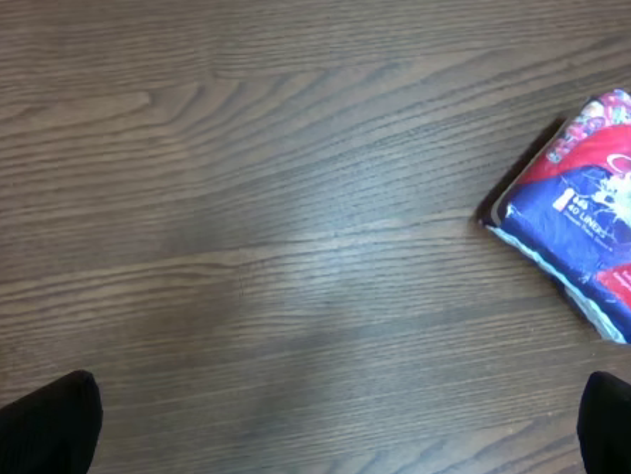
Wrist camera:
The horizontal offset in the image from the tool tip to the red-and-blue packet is eighteen centimetres right.
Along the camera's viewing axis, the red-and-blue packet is thirty centimetres out.
